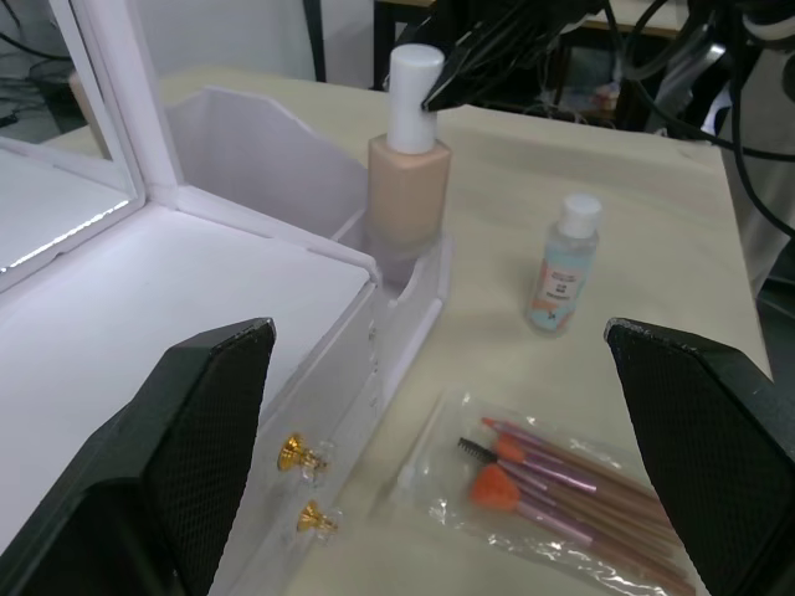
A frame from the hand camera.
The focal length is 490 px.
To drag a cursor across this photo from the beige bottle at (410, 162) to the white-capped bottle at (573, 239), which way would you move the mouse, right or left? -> right
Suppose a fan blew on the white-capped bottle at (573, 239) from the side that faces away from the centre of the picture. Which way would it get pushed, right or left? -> left
